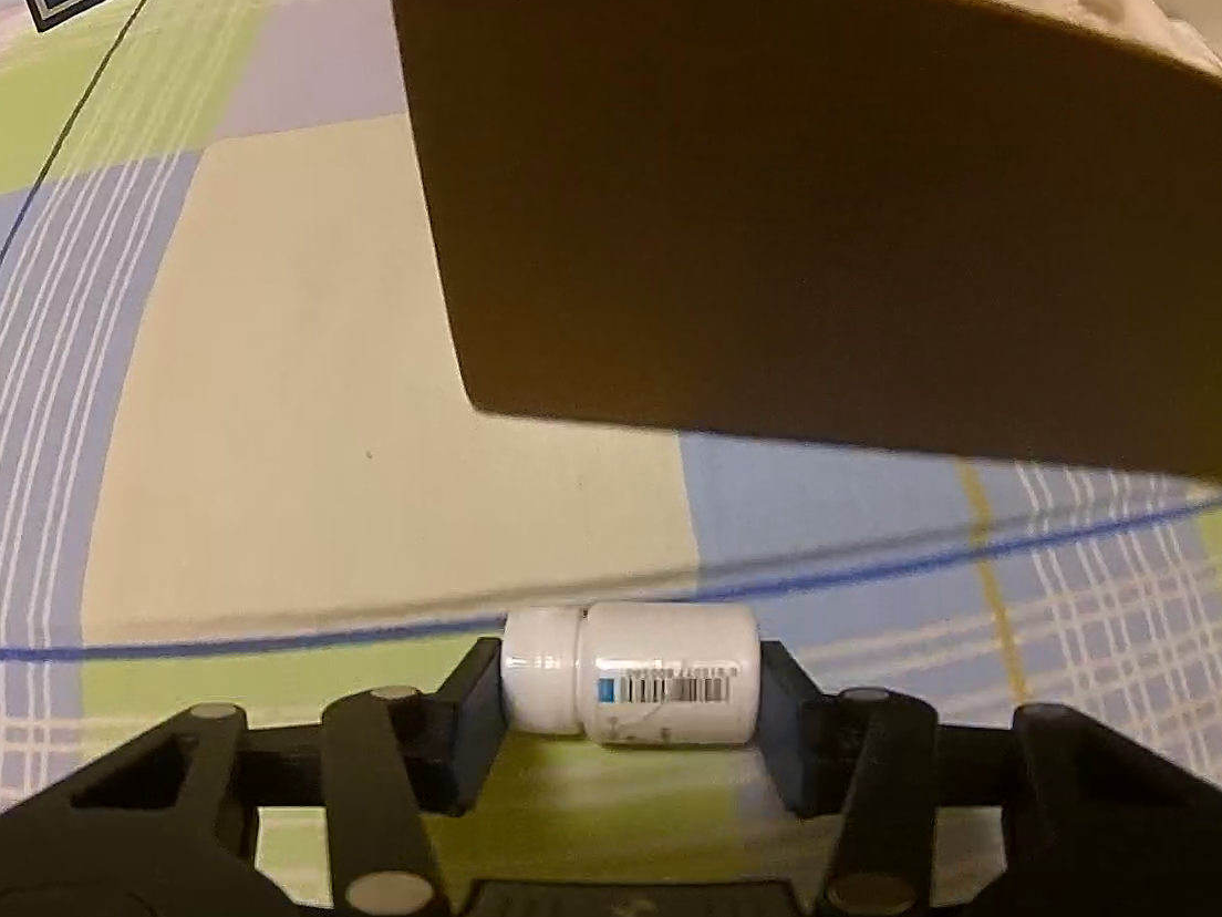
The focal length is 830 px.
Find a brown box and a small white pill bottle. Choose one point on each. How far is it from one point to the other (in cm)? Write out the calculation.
Brown box: at (841, 192), depth ≈ 12.4 cm
Small white pill bottle: at (627, 672), depth ≈ 13.6 cm
Difference in the image plane ≈ 8.6 cm
Depth difference = 13.6 - 12.4 = 1.2 cm
Distance = sqrt(difference in the image plane^2 + depth difference^2) = sqrt(8.6^2 + 1.2^2) = 8.7 cm
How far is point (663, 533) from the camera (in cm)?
18.3
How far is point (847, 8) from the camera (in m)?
0.10
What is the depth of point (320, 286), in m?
0.21
